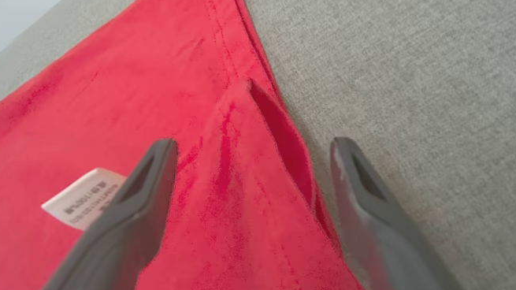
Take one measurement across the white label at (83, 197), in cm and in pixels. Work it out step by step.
Real size ≈ 2.4 cm
Endpoints: (60, 221), (110, 171)
Size in the image = √((110 - 60)² + (221 - 171)²) = 71 px
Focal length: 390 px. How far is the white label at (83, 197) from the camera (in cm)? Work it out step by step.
Distance from the camera = focal length × real size / size in the image = 390 × 2.4 / 71 = 13.2 cm
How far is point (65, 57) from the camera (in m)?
0.266
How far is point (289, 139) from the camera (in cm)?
14.3
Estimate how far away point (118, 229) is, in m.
0.076
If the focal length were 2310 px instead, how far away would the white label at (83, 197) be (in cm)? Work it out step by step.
Distance from the camera = focal length × real size / size in the image = 2310 × 2.4 / 71 = 78.1 cm
